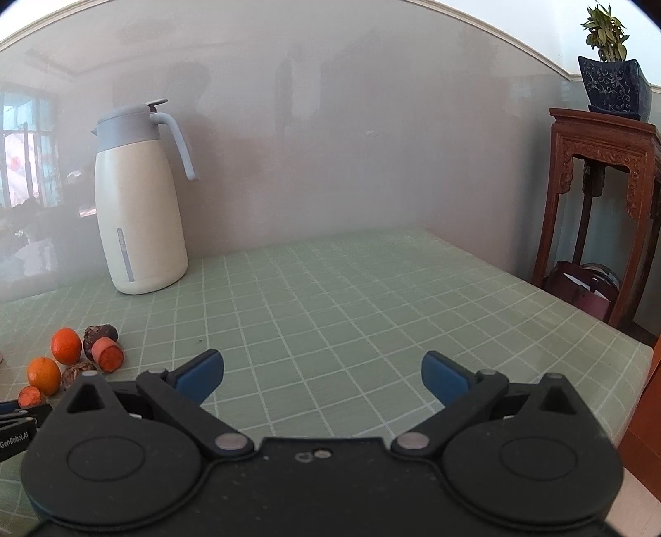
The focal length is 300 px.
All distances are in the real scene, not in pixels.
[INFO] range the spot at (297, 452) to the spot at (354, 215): 0.567 metres
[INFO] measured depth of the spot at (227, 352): 0.277 metres
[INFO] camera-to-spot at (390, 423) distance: 0.196 metres
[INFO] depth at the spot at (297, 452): 0.054 metres
